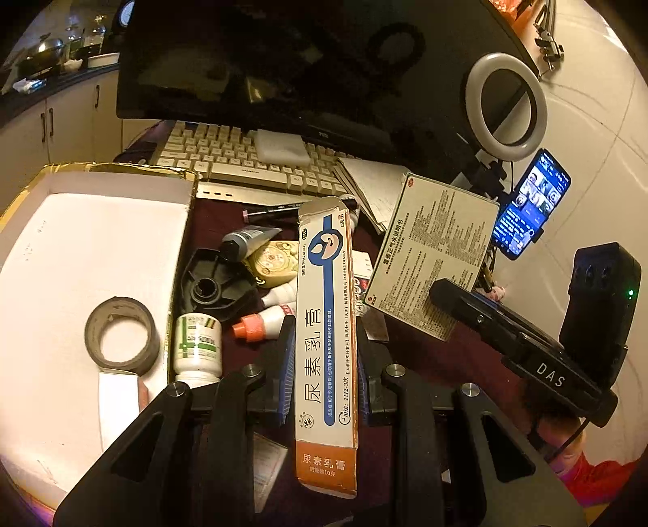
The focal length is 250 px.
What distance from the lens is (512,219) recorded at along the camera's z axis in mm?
276

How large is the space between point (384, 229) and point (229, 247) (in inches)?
8.66

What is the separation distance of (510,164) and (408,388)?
1.182ft

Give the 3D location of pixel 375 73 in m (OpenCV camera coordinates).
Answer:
(0.087, -0.307, 0.309)

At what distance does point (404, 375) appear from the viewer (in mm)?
76

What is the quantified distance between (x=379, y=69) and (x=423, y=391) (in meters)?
0.43

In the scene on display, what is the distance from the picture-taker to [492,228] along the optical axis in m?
0.13

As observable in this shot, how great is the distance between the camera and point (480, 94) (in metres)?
0.20

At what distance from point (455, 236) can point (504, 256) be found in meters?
0.40

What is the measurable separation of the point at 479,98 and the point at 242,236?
0.30 metres

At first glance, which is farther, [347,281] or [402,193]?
[402,193]

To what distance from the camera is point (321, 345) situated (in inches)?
3.79

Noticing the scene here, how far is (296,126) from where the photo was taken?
365 millimetres

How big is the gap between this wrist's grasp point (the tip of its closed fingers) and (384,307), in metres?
0.06

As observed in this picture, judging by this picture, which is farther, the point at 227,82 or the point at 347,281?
the point at 227,82

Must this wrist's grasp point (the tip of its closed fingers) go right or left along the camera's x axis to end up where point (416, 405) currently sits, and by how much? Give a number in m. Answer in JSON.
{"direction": "right", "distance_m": 0.029}

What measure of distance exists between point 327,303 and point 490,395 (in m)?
0.29

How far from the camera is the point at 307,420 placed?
8.5 cm

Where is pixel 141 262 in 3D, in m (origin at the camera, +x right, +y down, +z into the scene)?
(-0.161, -0.003, 0.182)

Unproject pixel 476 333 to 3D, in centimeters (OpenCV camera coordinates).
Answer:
(22.9, 10.1, 30.6)

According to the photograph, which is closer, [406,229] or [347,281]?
[347,281]

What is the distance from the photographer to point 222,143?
0.32 metres

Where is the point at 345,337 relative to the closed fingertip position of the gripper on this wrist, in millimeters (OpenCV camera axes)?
(9, -7, -37)

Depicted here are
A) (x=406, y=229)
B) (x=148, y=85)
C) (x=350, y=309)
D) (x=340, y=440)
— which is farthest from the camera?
(x=148, y=85)

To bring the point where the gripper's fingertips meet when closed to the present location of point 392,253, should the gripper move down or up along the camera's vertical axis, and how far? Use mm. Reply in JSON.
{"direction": "up", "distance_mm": 42}

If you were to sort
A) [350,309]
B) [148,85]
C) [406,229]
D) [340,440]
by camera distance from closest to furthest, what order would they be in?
[340,440] < [350,309] < [406,229] < [148,85]

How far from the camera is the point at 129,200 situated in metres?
0.22
